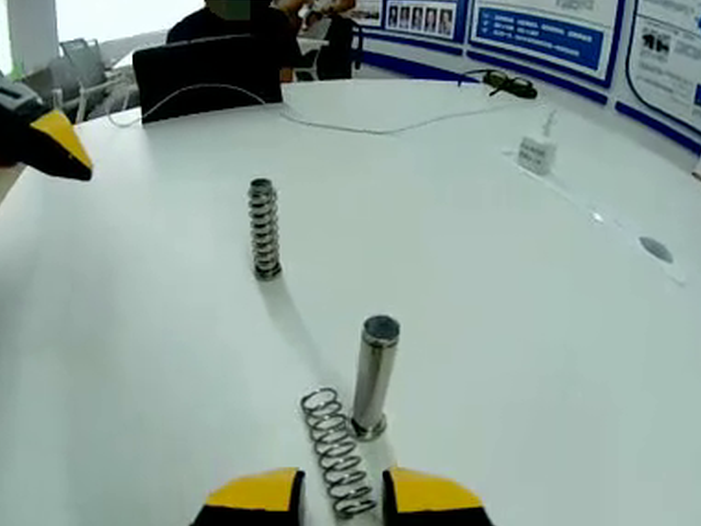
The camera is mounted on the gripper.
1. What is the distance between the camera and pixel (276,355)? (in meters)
around 0.174 meters
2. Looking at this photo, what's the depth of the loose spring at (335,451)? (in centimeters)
around 13.5 centimeters
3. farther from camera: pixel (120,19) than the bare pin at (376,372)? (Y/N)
Y
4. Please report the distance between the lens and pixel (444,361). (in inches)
around 6.9 inches
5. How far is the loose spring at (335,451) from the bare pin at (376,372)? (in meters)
around 0.043 meters
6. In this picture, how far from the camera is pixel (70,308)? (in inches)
around 7.4 inches
